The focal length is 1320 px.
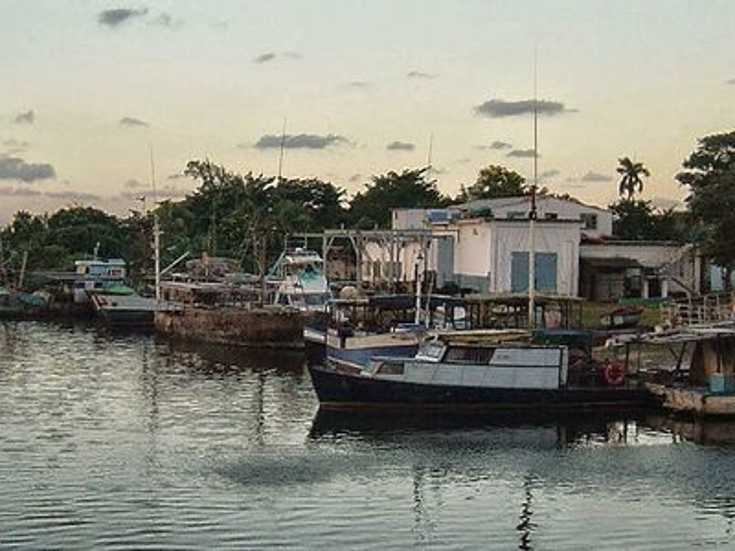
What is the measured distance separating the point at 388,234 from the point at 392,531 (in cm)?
4009

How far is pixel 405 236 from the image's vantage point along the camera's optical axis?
6960 centimetres

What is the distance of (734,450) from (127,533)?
57.2ft

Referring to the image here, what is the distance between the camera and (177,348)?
65903 millimetres

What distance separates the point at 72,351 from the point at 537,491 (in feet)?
126

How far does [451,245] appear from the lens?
248 feet

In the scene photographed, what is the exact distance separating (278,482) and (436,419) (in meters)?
10.1

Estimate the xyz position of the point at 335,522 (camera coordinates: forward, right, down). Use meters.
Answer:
(26.38, -0.64, 4.92)

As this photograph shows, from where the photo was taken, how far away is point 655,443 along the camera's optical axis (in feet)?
119

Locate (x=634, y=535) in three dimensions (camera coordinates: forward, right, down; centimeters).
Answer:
(2600, 512, 500)

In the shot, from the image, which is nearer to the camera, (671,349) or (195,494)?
(195,494)

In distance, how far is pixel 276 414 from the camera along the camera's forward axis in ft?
138

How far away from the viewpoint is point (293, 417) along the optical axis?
40.9 metres

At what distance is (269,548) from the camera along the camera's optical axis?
2419 centimetres

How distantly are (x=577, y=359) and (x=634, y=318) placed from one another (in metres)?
11.3

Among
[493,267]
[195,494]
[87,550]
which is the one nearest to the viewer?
[87,550]

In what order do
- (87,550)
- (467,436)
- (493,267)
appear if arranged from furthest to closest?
(493,267), (467,436), (87,550)

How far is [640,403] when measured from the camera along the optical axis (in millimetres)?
41180

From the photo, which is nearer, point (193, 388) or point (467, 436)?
point (467, 436)

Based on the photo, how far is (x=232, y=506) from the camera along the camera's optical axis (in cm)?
2753

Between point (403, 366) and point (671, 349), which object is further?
point (671, 349)

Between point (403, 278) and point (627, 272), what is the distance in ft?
46.1

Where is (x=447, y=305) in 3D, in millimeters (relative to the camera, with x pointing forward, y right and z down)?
(51118, 3040, 1162)
